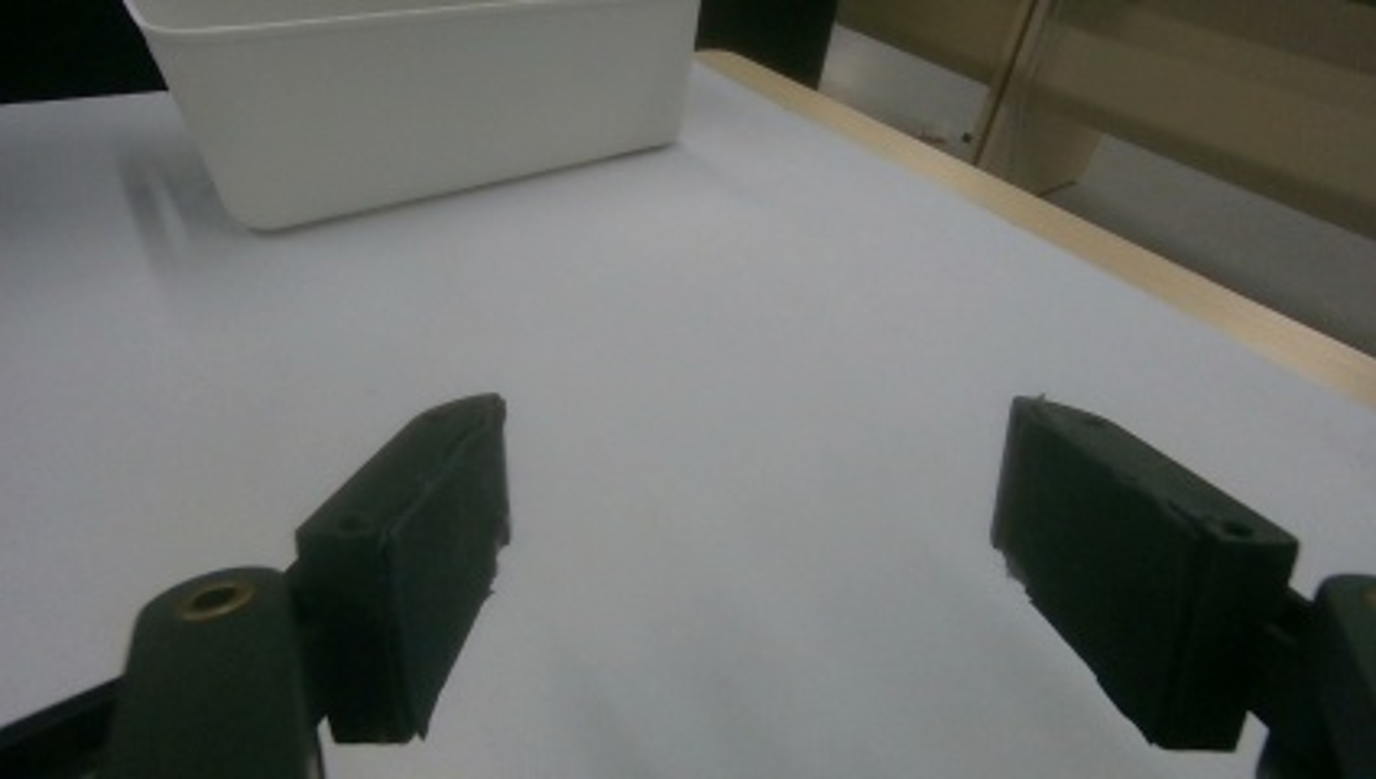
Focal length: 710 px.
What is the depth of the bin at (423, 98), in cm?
36.4
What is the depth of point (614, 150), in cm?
42.3
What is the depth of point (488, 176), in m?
0.385
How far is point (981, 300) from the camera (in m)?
0.352
